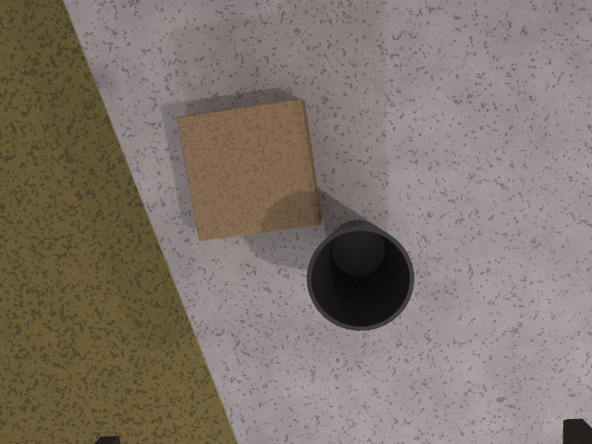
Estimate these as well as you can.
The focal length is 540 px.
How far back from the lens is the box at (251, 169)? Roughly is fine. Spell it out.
Forty-two centimetres
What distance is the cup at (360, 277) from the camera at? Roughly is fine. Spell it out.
Forty-five centimetres
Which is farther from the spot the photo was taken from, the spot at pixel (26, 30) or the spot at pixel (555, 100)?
The spot at pixel (26, 30)
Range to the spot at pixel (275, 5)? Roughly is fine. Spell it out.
Forty-three centimetres
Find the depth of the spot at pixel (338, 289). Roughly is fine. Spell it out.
Forty-one centimetres
